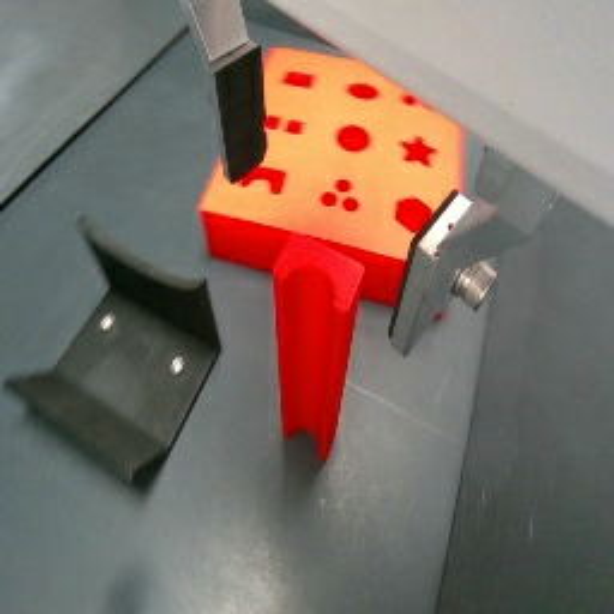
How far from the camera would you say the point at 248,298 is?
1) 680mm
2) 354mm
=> 2)
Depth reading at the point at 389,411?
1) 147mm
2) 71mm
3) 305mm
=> 3)
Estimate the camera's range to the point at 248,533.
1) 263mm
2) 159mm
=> 1)
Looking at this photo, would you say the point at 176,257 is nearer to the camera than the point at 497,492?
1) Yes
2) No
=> 2)
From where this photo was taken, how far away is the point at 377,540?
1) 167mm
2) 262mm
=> 2)
